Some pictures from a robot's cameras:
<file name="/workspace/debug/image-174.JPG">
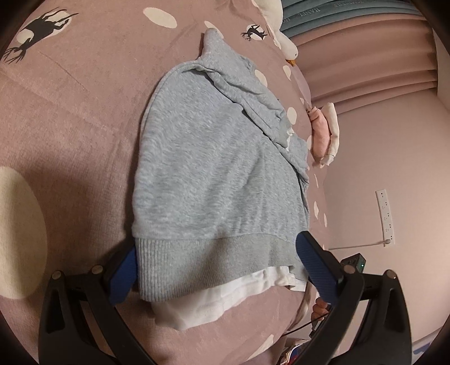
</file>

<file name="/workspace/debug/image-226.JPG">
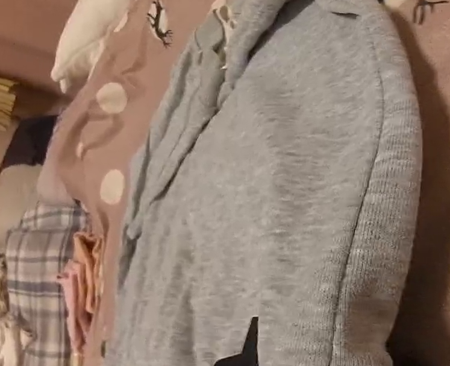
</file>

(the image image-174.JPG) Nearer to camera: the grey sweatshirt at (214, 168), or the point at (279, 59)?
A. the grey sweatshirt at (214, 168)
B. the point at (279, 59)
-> A
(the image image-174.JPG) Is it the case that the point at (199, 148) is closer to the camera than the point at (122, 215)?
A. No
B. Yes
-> A
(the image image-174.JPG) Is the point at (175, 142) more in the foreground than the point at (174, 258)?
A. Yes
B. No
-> B
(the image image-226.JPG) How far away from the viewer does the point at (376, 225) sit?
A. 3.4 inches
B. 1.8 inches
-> A
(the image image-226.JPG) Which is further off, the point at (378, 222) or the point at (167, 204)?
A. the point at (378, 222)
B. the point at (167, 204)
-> B
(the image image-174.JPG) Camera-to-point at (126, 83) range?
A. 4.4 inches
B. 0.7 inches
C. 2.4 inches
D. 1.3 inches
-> A
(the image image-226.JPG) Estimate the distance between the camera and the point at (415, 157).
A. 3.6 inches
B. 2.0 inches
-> A
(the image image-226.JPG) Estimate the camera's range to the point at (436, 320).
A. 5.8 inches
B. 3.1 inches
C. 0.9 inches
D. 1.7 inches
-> B
